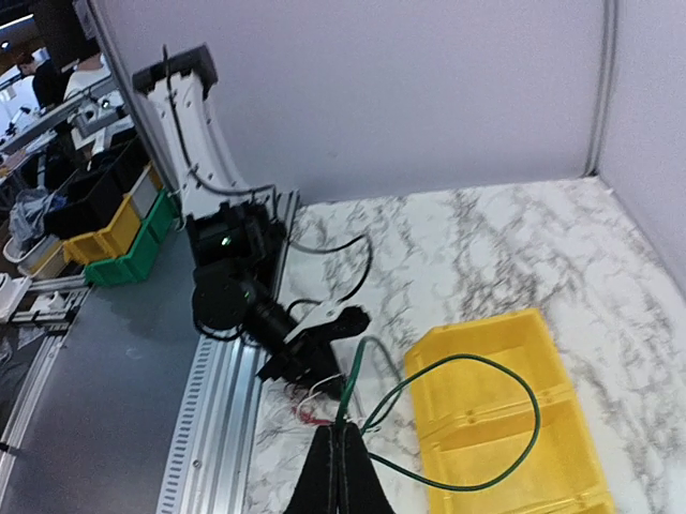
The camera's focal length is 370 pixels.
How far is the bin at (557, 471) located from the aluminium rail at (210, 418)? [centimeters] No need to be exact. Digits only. 46
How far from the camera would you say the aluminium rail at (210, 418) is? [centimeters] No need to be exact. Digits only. 48
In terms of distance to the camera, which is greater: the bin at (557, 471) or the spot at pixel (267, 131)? spot at pixel (267, 131)
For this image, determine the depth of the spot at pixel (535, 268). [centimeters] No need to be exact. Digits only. 56
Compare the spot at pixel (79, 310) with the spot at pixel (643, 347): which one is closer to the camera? spot at pixel (643, 347)
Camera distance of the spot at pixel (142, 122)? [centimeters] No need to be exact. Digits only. 73
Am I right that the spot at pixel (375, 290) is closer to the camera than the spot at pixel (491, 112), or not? yes
